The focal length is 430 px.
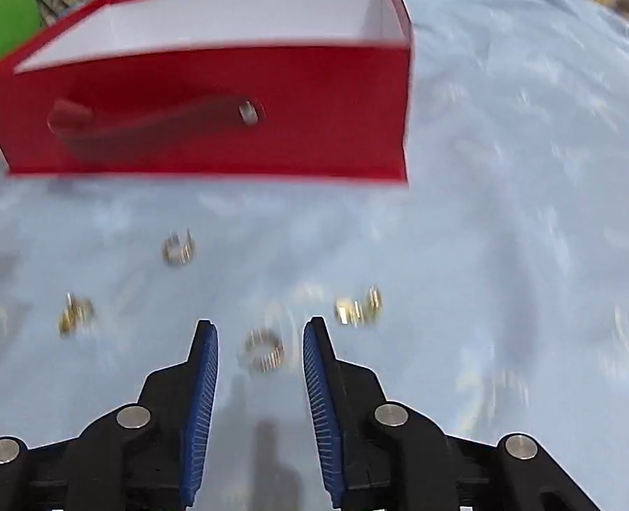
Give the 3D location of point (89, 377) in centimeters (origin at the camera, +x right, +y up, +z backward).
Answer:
(-10.5, -6.0, -18.0)

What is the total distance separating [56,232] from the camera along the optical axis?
24.8 centimetres

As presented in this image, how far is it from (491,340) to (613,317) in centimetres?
8.0

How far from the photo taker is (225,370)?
18.6 centimetres

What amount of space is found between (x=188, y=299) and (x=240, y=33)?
35.5 centimetres

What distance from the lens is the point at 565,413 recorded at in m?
0.161

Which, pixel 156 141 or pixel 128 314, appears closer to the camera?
pixel 128 314

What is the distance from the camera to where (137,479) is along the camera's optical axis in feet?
0.204

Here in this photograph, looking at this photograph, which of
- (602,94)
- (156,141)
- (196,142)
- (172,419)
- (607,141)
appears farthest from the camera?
(602,94)

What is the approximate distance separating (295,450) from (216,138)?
0.191 metres

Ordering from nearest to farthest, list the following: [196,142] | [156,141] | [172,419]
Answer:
1. [172,419]
2. [156,141]
3. [196,142]

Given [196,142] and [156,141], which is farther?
[196,142]

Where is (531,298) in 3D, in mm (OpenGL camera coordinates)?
(113, -24, -205)

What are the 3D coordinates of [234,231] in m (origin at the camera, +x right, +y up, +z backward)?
(-0.045, 0.013, -0.243)

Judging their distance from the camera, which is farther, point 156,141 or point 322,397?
point 156,141

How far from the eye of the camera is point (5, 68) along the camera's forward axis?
0.898 ft

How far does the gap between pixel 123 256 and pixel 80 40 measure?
30.4cm

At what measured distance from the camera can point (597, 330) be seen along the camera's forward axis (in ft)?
0.619

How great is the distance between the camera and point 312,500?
0.475 feet

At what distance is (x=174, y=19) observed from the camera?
428 millimetres

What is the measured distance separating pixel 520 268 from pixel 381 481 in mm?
183

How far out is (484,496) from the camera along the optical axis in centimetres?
6.9

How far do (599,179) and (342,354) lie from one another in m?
0.246
